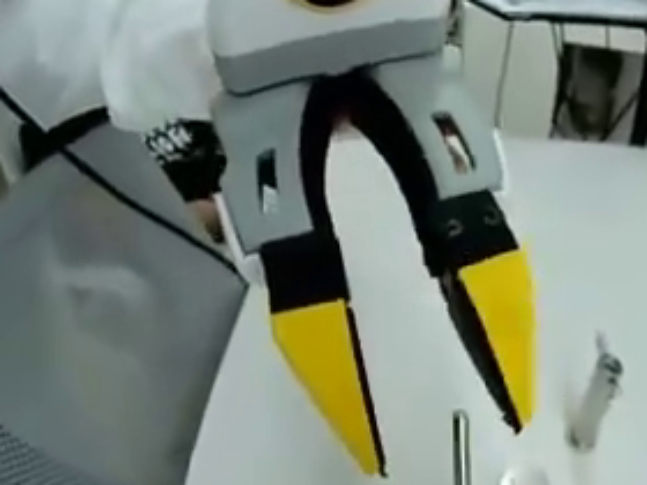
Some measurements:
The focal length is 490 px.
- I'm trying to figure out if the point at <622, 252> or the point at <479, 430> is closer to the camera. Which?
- The nearer one is the point at <479, 430>.
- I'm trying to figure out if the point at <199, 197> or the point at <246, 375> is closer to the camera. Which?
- The nearer one is the point at <246, 375>.
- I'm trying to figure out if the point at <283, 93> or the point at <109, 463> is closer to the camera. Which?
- The nearer one is the point at <283, 93>.
